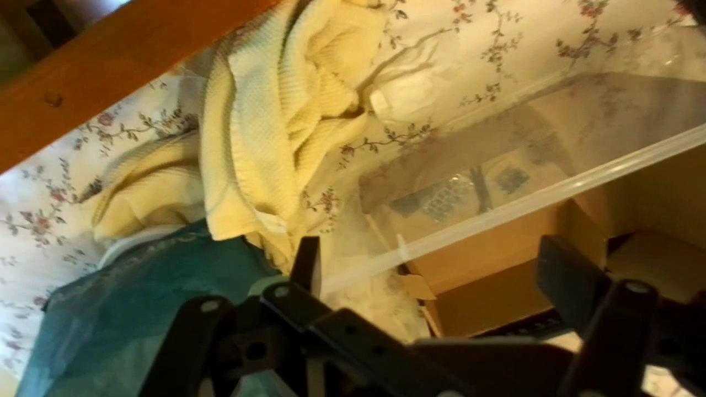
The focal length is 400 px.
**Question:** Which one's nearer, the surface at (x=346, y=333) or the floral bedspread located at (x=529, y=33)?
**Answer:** The surface at (x=346, y=333)

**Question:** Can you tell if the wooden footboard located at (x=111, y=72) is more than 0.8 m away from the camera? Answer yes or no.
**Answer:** No

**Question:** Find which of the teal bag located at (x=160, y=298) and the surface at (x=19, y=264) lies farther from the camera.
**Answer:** The surface at (x=19, y=264)

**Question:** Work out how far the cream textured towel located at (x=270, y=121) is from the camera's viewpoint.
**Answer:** 0.385 m

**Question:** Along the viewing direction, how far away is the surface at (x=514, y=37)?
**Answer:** 0.497 m

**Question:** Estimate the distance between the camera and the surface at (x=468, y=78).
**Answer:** 0.517 m

